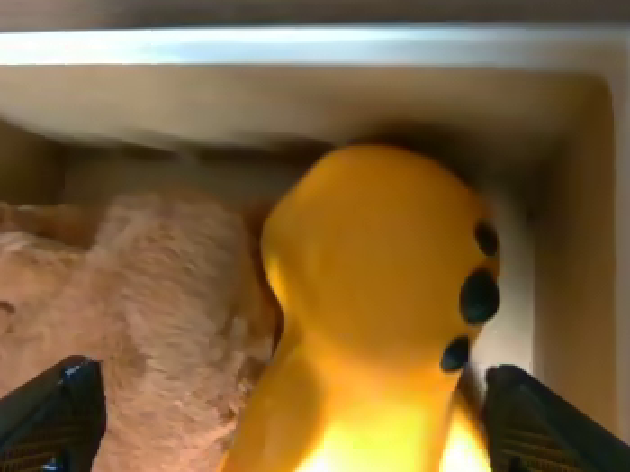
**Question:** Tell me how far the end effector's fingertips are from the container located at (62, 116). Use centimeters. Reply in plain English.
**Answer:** Distance from the claw tips to the container located at (62, 116) is estimated at 13.0 cm.

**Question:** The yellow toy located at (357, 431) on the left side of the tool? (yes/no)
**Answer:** no

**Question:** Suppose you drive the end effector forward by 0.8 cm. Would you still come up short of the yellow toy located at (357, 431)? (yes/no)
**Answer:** yes

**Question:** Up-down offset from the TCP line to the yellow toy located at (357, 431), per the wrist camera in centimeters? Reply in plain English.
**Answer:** In the eye-in-hand camera, the up/down gap between the gripper's aim and the yellow toy located at (357, 431) is 2.6 cm down.

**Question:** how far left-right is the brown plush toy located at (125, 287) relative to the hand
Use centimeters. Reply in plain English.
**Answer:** Centering the tool tip on the brown plush toy located at (125, 287) calls for a sideways translation of 3.8 cm to the left.

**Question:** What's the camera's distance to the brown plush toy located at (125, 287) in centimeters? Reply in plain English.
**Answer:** The photo places the brown plush toy located at (125, 287) at a depth of 13.6 cm.

